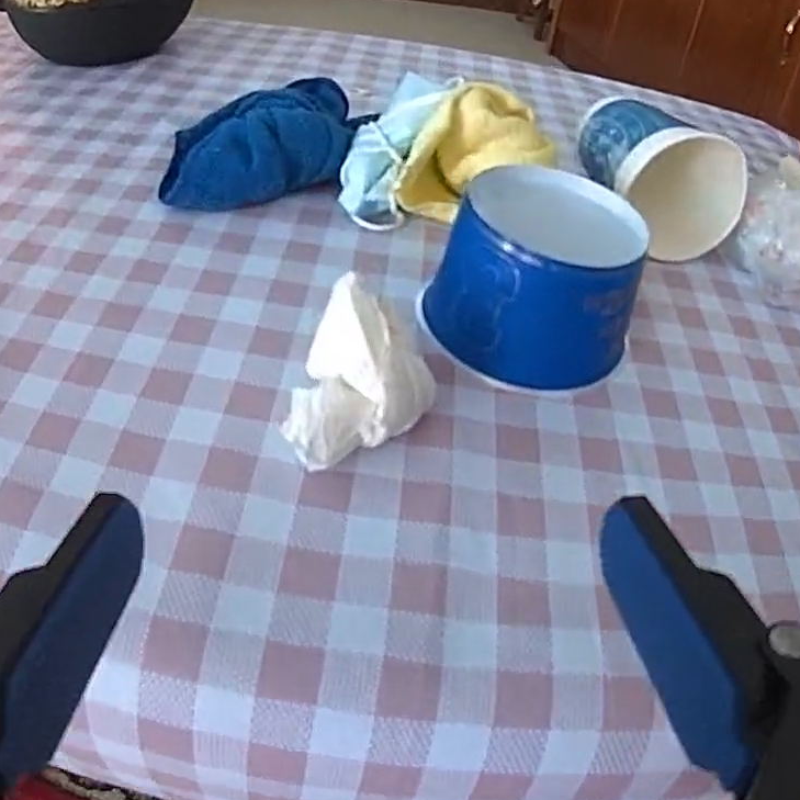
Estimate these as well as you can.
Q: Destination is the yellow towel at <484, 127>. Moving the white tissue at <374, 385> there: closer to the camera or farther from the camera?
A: Farther.
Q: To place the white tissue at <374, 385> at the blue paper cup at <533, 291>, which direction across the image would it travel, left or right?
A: Right.
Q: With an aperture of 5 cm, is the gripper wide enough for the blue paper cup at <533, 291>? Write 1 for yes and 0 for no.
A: 0
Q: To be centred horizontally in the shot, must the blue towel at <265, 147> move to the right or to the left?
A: Right.
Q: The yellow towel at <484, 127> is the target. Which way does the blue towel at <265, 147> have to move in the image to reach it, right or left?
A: Right.
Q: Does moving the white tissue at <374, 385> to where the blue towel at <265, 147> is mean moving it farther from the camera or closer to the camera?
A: Farther.
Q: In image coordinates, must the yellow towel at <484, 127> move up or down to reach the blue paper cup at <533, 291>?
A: Down.
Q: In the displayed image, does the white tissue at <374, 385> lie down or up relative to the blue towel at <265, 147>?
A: Down.
